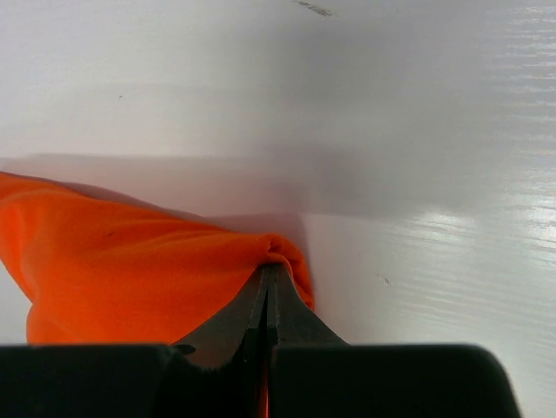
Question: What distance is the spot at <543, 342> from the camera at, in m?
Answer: That's 0.151 metres.

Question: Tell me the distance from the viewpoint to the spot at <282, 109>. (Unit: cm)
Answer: Somewhere near 14.7 centimetres.

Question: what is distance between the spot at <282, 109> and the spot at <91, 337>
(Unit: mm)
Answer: About 138 millimetres.

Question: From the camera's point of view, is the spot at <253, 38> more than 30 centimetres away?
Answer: No.

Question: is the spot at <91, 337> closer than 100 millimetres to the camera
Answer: No.

